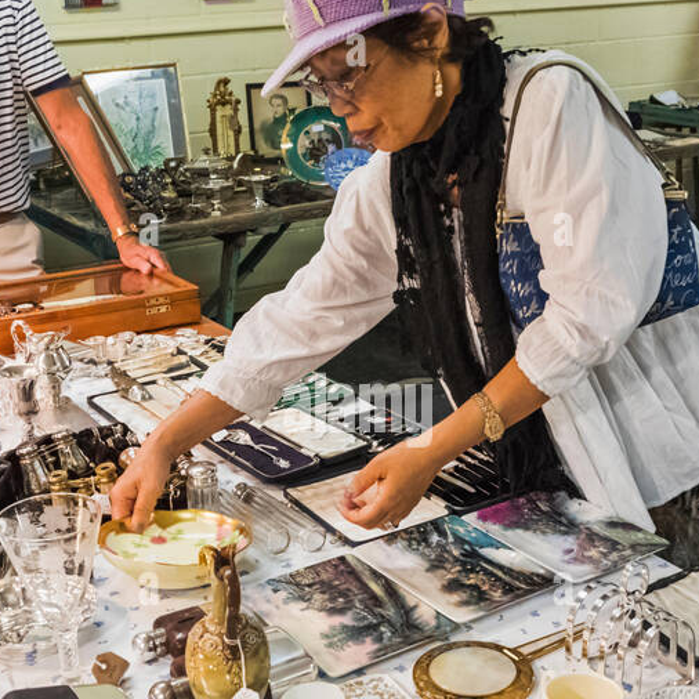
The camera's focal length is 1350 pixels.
- What depth would a depth sensor at the camera report for the black scarf at 475,270? Roughly is fine.
- About 5 feet from the camera.
- Point 608,288 and point 690,518: which one is nearer to the camera?
- Point 608,288, I think.
- So how far away from us is point 162,474 in this picture? Roughly is fine.
- 5 feet.
- what depth is point 145,495 at
Roughly is fine.
- Estimated at 5 feet.
